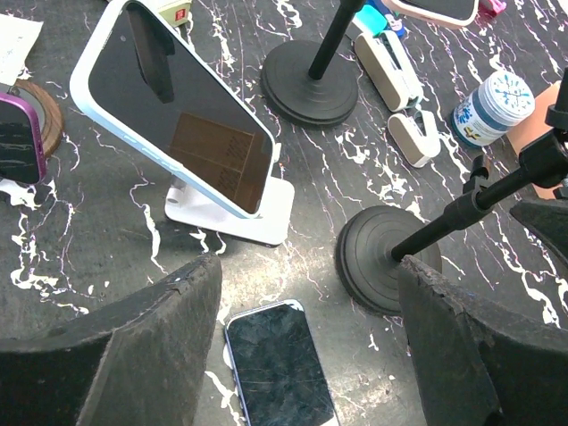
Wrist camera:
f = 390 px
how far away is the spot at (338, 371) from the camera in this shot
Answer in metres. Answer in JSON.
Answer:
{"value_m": 0.336}
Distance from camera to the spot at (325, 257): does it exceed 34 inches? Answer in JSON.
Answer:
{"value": false}
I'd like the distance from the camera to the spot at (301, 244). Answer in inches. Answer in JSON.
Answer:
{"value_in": 14.6}
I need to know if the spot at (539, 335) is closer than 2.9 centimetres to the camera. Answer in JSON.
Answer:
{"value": false}
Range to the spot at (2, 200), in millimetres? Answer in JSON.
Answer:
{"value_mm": 323}
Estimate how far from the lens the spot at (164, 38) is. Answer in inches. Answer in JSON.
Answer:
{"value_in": 9.0}
